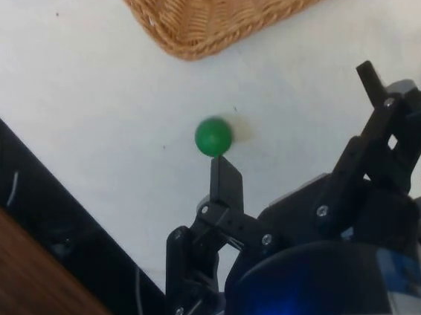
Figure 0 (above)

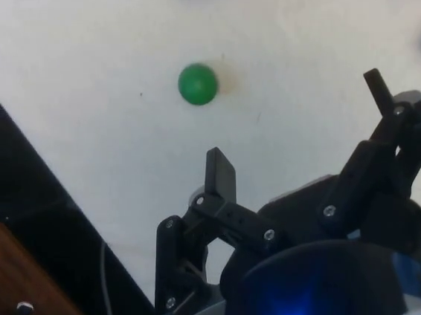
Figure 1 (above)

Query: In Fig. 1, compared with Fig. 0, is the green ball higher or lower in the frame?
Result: higher
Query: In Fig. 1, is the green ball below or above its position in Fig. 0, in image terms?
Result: above
